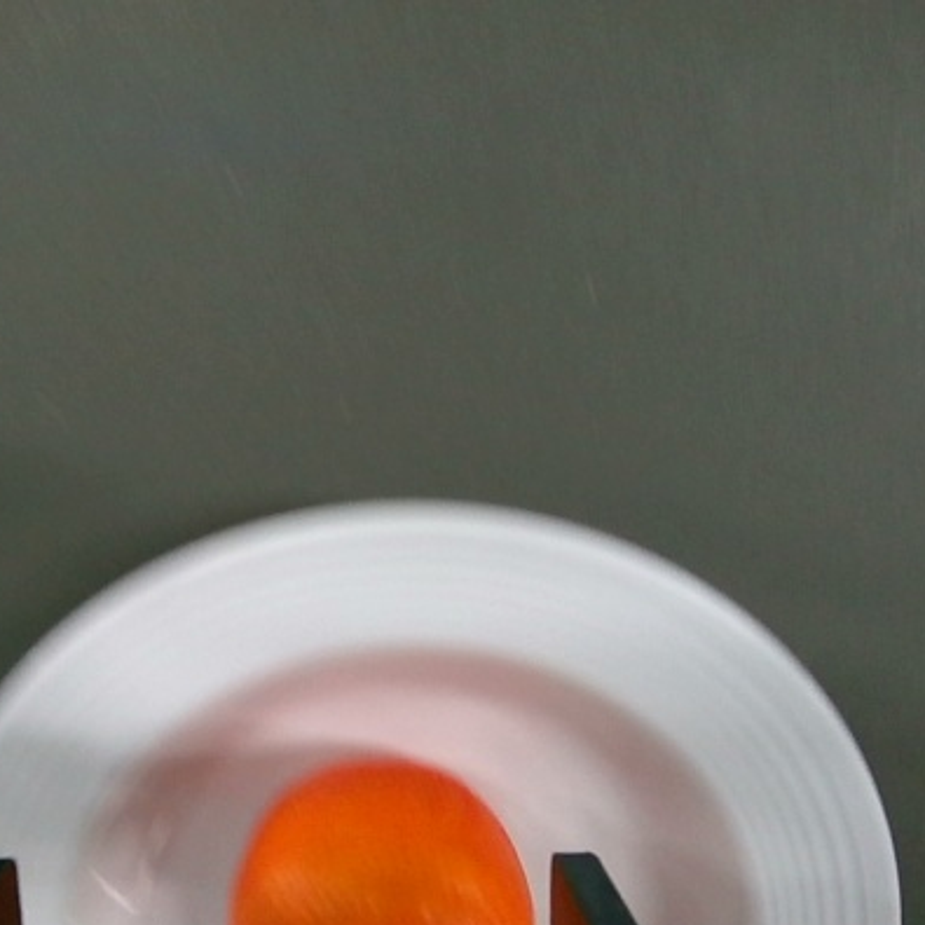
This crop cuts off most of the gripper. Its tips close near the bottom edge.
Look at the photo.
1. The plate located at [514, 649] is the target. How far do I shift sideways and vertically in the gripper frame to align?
Right: 4.6 cm and up: 4.3 cm.
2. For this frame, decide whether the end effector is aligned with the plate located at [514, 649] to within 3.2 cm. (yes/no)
No.
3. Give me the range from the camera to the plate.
Roughly 19.3 cm.
